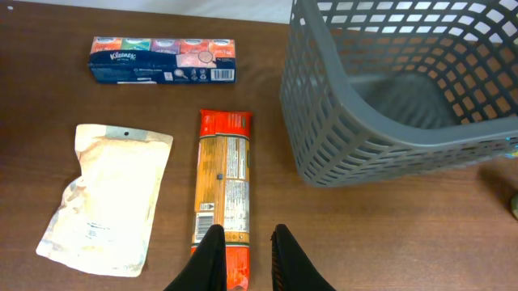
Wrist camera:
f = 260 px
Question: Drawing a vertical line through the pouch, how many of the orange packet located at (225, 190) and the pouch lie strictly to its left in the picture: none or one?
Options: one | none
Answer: none

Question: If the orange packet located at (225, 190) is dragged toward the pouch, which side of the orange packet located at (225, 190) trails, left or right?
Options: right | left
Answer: right

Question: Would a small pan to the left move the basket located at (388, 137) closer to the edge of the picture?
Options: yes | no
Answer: yes

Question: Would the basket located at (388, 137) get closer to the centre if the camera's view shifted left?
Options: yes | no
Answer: no

